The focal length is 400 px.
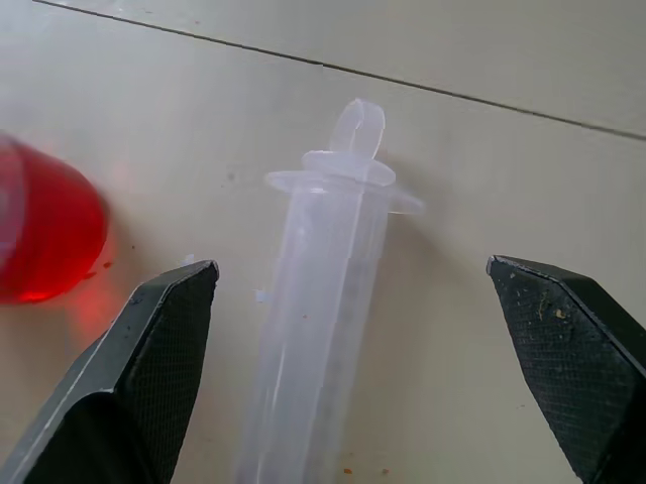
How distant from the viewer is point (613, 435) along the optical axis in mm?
60

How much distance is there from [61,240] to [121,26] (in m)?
0.122

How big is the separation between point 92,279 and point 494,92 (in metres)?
0.205

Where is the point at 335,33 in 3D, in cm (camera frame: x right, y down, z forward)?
(0.9, -10.1, 19.3)

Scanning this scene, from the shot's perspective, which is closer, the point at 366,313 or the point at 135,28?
the point at 366,313

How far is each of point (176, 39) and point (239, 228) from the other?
0.353ft

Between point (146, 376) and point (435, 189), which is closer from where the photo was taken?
point (146, 376)

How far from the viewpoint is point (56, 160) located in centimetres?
17.3

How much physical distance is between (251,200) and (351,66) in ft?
0.262

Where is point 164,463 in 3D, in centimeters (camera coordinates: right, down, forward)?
(-2.5, 3.7, 6.5)

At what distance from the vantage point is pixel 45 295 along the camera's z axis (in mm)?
174

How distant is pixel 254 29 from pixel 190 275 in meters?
0.163

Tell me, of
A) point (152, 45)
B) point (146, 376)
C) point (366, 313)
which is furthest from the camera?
point (152, 45)

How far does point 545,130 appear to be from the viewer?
0.176m

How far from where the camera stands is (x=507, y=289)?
0.092 metres

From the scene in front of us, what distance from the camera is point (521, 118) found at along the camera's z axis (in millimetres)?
178

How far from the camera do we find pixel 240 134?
0.617 ft

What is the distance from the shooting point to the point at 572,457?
68mm

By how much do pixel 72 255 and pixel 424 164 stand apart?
0.156 m

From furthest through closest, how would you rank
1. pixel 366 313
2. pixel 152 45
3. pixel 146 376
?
1. pixel 152 45
2. pixel 366 313
3. pixel 146 376

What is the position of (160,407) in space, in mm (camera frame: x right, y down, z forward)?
(-26, 28, 65)

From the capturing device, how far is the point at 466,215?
16.7cm

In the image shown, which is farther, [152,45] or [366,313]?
[152,45]
